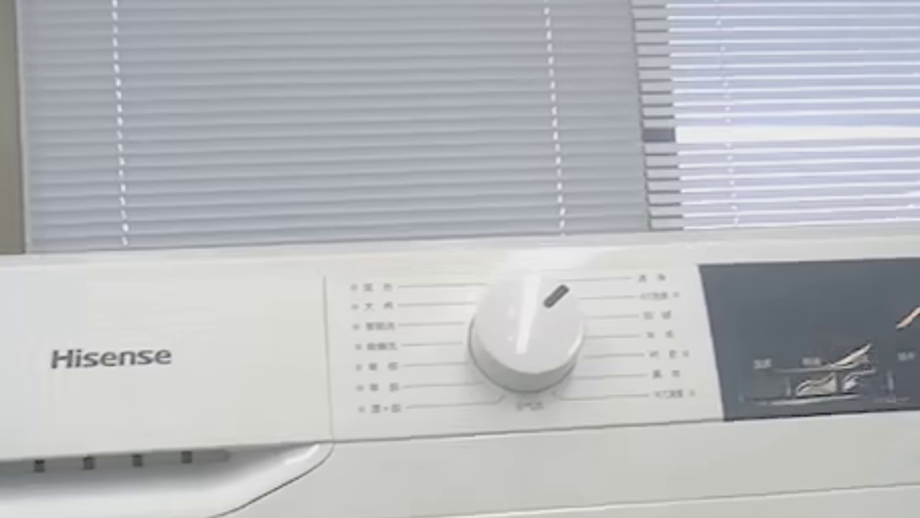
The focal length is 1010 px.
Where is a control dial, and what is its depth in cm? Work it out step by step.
Location: (524, 340)
Opposite edges: (527, 276), (527, 391)
Size in pixels = 391 - 276 = 115 px
True size ~ 5.5 cm
Depth = focal length * true size / size in pixels = 1010 * 5.5 / 115 = 48.3 cm
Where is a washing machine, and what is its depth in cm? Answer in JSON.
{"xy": [749, 432], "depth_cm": 48.8}
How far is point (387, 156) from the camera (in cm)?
123.8
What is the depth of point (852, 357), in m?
0.501
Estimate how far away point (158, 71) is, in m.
1.212
